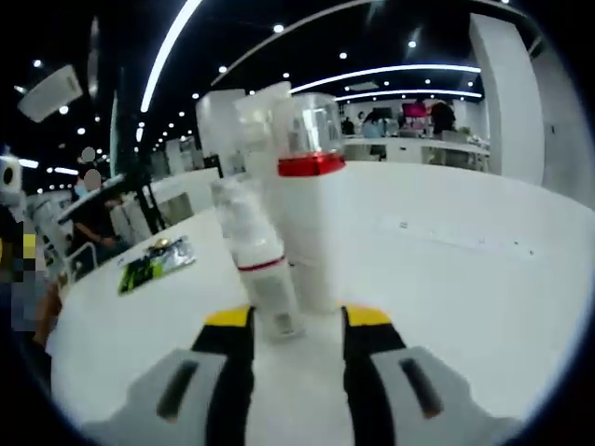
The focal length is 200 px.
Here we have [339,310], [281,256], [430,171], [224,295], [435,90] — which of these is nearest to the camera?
[281,256]

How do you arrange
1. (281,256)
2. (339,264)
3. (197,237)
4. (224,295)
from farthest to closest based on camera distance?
(197,237), (224,295), (339,264), (281,256)

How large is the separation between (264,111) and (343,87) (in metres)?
6.426

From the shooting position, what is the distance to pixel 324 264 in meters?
0.131

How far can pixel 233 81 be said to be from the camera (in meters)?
3.627

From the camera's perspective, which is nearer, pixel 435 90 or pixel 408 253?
pixel 408 253

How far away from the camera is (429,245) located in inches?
8.22

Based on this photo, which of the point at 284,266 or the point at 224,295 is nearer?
the point at 284,266

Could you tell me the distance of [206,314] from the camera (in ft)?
0.560

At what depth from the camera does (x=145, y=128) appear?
3.628 m

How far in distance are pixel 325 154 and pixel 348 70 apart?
538.4 cm

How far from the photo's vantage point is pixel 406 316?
13.3 cm

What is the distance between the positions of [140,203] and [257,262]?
0.764 metres

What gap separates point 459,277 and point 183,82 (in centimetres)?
475.7

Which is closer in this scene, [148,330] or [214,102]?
[148,330]

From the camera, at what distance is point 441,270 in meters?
0.167

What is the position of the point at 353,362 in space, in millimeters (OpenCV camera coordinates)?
(23, 58, 64)

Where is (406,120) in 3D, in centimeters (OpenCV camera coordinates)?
(254.5, -238.8, 361.1)

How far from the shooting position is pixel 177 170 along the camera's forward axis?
4.454m

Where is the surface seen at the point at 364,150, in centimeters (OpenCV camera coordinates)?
(115.6, -125.3, 309.4)

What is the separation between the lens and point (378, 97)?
459.7cm

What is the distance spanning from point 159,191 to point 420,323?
1942 mm

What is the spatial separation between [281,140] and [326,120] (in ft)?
0.103
